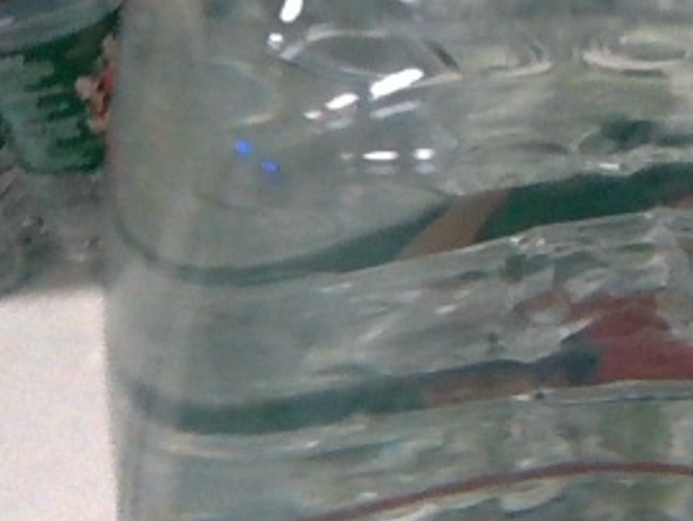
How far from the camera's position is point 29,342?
42.2cm

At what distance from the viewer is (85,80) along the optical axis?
0.37 metres

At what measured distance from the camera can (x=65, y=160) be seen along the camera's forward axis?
0.39m

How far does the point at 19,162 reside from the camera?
1.304 feet

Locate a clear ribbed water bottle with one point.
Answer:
[642,311]

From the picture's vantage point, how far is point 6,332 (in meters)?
0.43

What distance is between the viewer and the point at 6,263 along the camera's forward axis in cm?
43.0

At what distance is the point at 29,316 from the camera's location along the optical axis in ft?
1.42

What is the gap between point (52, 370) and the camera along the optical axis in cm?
40.8
